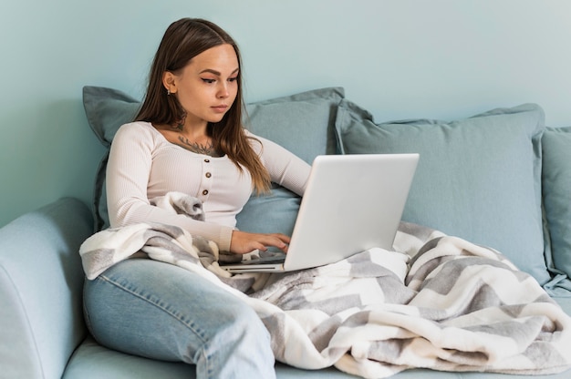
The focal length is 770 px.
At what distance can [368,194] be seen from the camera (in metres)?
1.55

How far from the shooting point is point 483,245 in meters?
1.90

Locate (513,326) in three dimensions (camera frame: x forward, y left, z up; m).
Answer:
(1.41, -0.42, -0.25)

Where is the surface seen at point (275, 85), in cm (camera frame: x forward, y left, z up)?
(221, 3, 30)

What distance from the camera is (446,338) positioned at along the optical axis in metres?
1.36

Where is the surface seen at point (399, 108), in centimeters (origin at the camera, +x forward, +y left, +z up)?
(223, -33, 23)

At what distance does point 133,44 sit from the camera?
2172mm

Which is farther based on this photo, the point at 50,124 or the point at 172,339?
the point at 50,124

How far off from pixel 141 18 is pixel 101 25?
113 mm

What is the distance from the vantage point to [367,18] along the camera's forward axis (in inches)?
86.4

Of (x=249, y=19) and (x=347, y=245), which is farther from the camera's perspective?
(x=249, y=19)

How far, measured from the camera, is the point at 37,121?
2.17 m

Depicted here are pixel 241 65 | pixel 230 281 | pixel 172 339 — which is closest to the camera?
pixel 172 339

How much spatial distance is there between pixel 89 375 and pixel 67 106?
1.02 meters

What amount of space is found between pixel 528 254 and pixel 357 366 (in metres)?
0.77

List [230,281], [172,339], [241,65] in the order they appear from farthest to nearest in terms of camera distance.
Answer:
[241,65] → [230,281] → [172,339]

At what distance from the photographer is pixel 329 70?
221cm

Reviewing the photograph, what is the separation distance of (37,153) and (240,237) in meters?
0.81

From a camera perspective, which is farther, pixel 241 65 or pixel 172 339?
pixel 241 65

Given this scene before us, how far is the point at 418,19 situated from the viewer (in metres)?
2.20

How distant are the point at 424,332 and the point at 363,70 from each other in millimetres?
1039

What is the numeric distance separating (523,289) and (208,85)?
86 cm

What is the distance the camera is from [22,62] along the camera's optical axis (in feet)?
7.02
